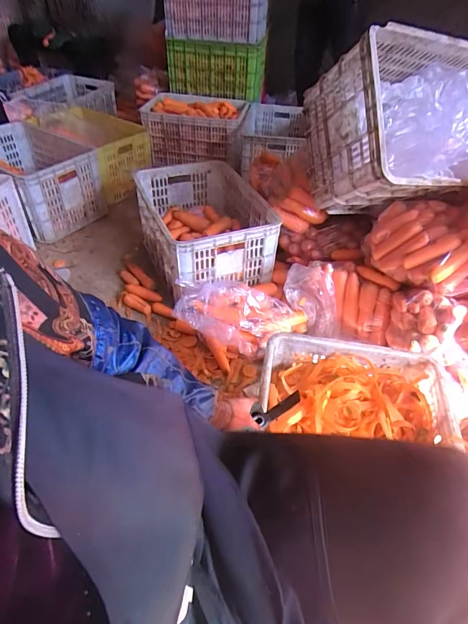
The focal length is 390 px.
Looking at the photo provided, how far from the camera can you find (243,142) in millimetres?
1860

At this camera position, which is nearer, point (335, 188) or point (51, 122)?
point (335, 188)

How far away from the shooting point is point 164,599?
0.18m

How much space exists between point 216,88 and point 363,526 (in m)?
2.26

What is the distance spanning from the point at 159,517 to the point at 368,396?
66.9 centimetres

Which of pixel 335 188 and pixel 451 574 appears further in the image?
pixel 335 188

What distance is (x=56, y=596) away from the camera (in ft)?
0.53

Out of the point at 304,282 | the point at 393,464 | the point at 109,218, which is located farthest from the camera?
the point at 109,218

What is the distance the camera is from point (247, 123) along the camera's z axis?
7.221 feet

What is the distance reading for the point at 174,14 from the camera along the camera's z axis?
5.834 ft

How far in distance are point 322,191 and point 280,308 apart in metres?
0.35

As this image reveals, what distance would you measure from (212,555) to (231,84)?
85.20 inches

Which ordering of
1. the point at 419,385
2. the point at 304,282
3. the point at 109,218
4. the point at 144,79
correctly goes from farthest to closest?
the point at 144,79 > the point at 109,218 > the point at 304,282 > the point at 419,385

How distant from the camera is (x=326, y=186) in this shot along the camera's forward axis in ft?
3.41

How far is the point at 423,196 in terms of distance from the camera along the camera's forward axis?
1.03 meters

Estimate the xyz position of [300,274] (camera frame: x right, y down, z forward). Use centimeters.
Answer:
(19.8, -11.3, 115.1)

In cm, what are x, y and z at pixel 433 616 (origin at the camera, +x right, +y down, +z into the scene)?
(13.9, 21.2, 26.9)

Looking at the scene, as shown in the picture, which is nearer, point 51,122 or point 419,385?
point 419,385

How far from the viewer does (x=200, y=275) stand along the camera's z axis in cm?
118.8

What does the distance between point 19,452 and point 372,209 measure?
115.9cm

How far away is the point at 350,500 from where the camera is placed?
0.991ft

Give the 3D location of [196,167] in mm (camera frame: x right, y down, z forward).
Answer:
(-143, -554, 1478)

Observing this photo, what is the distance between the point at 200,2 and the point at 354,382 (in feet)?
5.40
